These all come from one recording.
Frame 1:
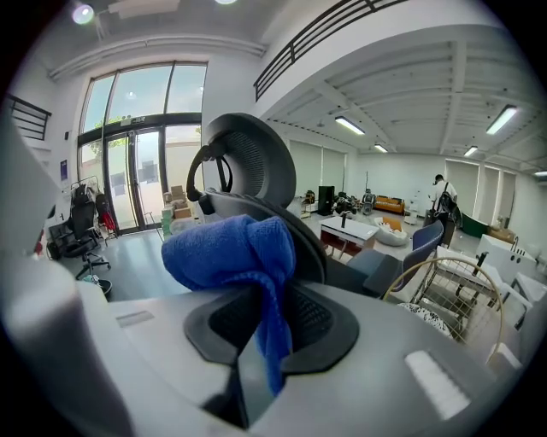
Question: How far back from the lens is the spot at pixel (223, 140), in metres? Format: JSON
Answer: {"result_m": 0.21}

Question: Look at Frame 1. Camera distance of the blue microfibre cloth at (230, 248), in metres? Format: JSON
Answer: {"result_m": 0.09}

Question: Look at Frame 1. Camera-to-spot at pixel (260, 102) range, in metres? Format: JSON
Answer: {"result_m": 2.28}

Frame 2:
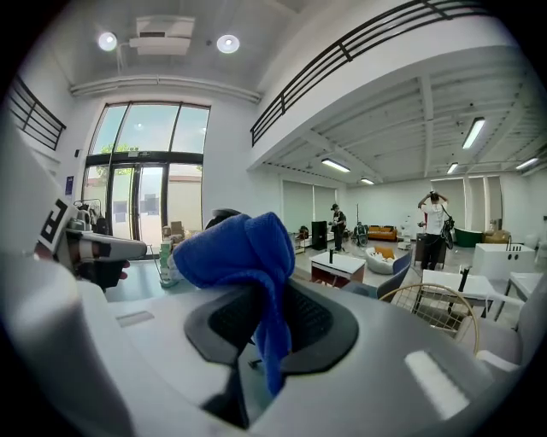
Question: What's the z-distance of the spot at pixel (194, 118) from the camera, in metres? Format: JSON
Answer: {"result_m": 2.80}

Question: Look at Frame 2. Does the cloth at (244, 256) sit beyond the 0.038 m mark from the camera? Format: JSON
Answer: {"result": true}

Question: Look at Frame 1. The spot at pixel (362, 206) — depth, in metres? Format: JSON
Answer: {"result_m": 4.47}

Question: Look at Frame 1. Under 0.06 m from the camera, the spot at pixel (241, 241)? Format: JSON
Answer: {"result": false}

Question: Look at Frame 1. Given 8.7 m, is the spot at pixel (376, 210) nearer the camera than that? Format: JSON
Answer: {"result": true}

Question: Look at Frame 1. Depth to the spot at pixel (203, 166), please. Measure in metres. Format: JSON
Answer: {"result_m": 2.67}

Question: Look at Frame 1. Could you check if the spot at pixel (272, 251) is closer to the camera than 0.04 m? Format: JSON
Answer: {"result": false}

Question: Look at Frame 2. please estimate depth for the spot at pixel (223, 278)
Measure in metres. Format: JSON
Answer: {"result_m": 0.09}

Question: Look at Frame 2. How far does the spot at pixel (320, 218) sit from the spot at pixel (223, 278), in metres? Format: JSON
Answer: {"result_m": 5.35}

